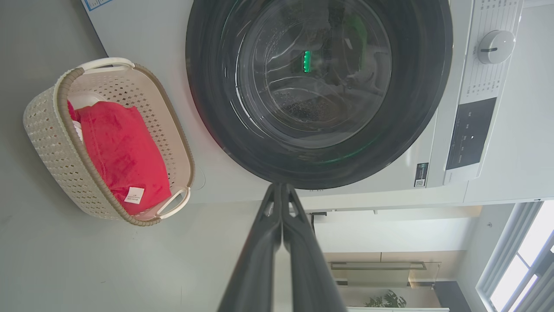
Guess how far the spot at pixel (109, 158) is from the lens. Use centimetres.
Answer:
I'd estimate 33.4 cm.
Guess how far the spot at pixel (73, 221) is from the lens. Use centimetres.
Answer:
I'd estimate 37.9 cm.
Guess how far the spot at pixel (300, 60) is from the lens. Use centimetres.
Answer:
I'd estimate 44.9 cm.
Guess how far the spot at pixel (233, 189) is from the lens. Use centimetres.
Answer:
I'd estimate 57.3 cm.
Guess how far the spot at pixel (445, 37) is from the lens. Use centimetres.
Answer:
I'd estimate 30.9 cm.
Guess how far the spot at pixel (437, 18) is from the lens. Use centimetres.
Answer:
I'd estimate 30.4 cm.
